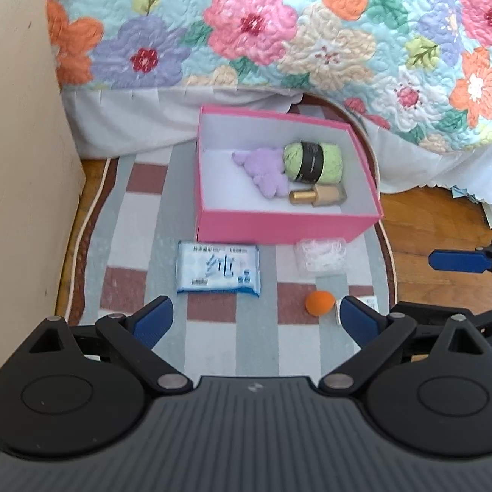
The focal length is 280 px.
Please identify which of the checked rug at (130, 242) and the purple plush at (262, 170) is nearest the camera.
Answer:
The checked rug
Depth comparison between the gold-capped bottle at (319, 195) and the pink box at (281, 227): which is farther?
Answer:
The gold-capped bottle
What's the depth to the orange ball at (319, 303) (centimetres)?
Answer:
40.4 centimetres
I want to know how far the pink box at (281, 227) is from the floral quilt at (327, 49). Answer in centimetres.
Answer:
29.2 centimetres
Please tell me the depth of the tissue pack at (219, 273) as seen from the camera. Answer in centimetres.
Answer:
40.0 centimetres
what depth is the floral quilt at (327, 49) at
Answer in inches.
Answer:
14.3 inches
